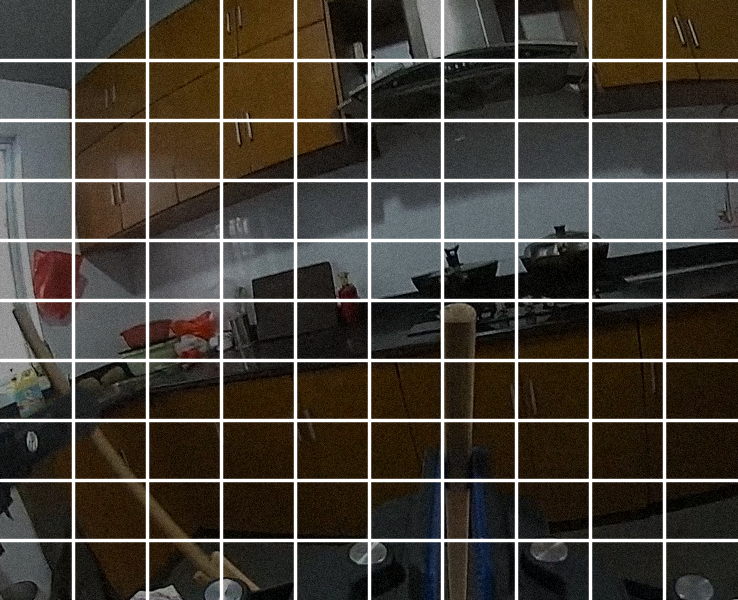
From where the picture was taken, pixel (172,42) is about 186 centimeters away.
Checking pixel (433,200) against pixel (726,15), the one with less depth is pixel (726,15).
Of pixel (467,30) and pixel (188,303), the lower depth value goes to pixel (467,30).
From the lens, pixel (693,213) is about 157 centimeters away.
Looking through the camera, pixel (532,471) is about 139 centimeters away.
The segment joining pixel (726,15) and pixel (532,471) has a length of 183 centimeters.
